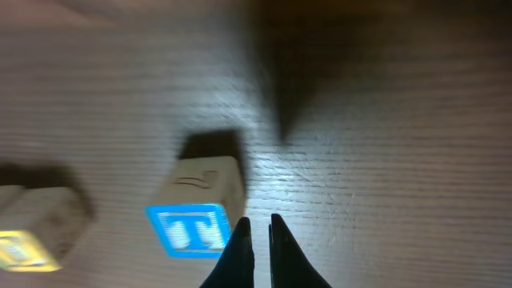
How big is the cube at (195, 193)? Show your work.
Real size ≈ 4.1 cm
Endpoints: (195, 158), (195, 257)
Size in the image = 257 - 158 = 99 px
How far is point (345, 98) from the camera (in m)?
0.096
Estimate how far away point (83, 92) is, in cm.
10.9
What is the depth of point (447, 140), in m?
0.099
